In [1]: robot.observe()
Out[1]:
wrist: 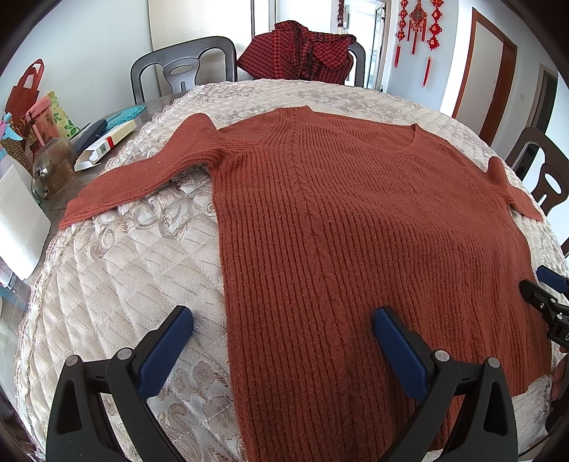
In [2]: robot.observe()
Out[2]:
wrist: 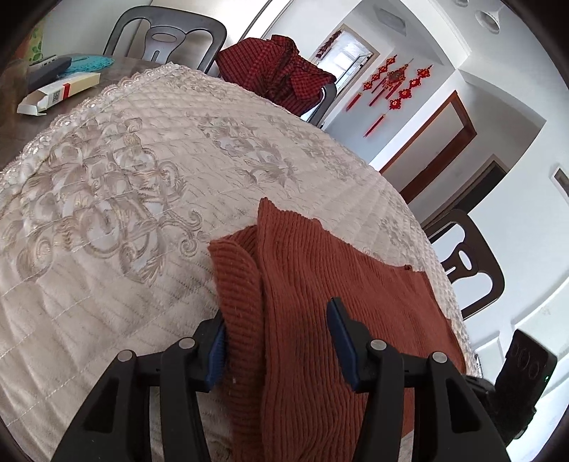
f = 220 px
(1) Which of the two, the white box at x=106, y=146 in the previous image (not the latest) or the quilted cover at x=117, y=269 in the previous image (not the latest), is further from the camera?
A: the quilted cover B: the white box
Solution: B
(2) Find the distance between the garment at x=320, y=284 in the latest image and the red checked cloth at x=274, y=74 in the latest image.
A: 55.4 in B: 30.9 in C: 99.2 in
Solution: B
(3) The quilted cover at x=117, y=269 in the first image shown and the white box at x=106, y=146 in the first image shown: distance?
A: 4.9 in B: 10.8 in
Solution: B
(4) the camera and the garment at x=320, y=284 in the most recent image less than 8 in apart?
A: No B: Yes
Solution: B
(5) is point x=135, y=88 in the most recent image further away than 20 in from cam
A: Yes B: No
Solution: B
